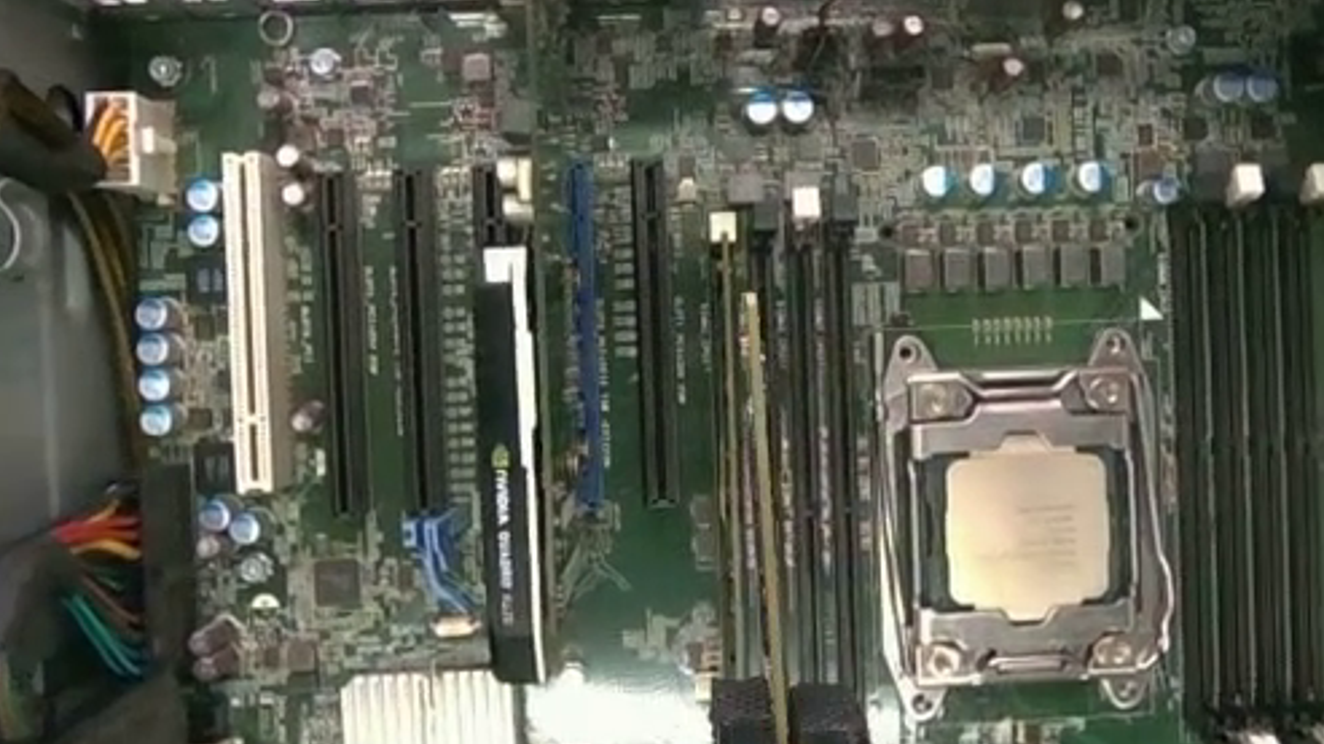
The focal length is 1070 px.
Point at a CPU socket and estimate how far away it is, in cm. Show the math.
Location: (1024, 568)
Endpoints: (1012, 372), (1031, 680)
Apparent span = sqrt((1031 - 1012)^2 + (680 - 372)^2) = 309 px
Real span ≈ 8.3 cm
Distance from the camera = focal length * real span / apparent span = 1070 * 8.3 / 309 = 28.7 cm
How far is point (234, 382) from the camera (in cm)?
26.5
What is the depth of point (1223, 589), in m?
0.286
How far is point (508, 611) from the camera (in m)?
0.214
